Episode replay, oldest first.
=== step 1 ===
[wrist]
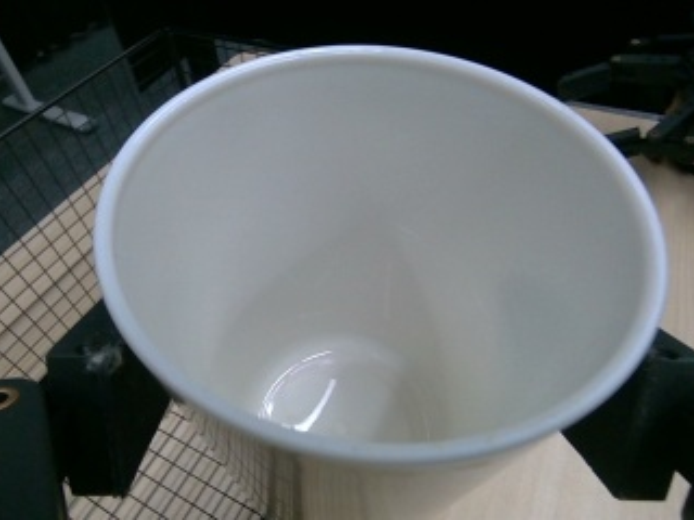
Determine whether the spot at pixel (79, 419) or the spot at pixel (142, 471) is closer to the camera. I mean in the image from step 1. spot at pixel (79, 419)
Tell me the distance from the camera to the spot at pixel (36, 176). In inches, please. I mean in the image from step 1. 60.4
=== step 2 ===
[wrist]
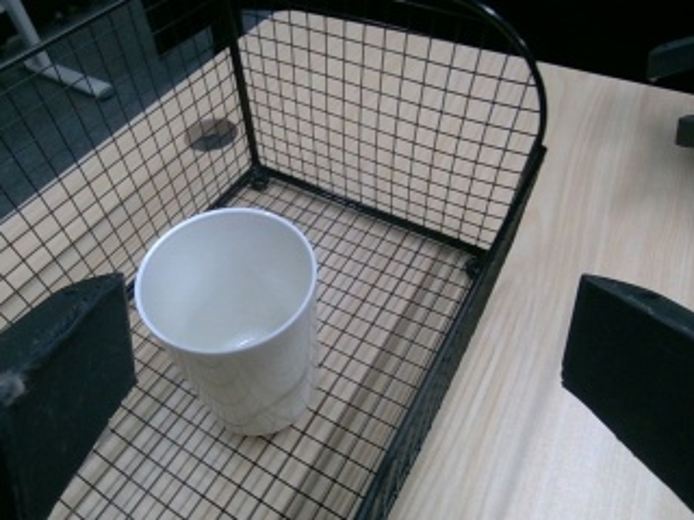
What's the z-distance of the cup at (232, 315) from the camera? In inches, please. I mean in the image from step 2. 10.3
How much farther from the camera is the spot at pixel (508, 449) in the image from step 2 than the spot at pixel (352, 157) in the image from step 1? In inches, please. 6.6
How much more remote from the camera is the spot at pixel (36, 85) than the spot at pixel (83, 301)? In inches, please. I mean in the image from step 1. 63.4
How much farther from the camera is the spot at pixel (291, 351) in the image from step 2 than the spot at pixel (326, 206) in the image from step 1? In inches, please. 3.7
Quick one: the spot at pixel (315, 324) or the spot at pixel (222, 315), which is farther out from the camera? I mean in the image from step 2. spot at pixel (222, 315)
